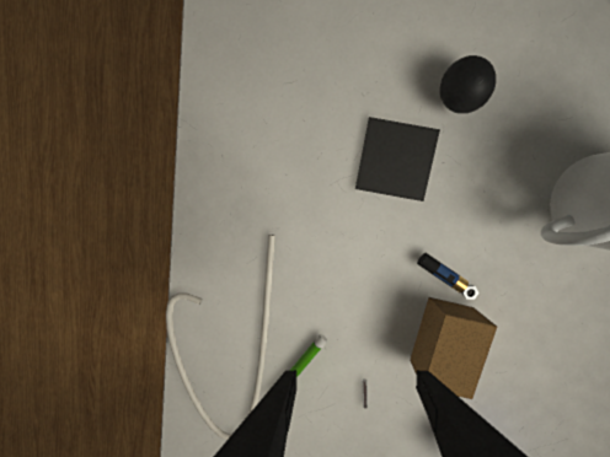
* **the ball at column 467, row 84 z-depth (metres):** 0.240
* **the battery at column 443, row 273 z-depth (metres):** 0.279
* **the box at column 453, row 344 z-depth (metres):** 0.249
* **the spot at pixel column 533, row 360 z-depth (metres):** 0.290
